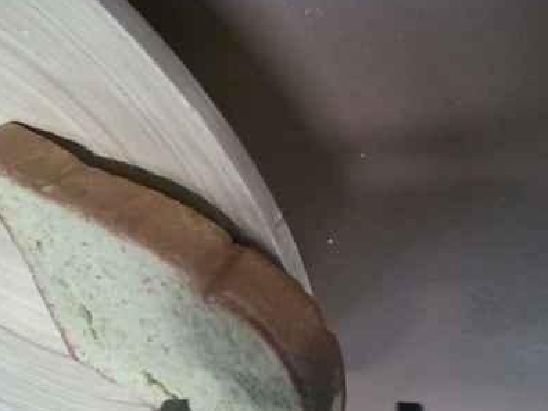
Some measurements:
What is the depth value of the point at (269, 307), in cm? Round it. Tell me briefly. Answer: Around 14 centimetres.
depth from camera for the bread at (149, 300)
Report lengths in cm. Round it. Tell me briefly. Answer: It's roughly 17 centimetres from the lens.
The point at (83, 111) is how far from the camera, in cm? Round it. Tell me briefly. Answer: Roughly 18 centimetres.
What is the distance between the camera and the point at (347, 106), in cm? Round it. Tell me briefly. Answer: 16 centimetres from the camera.
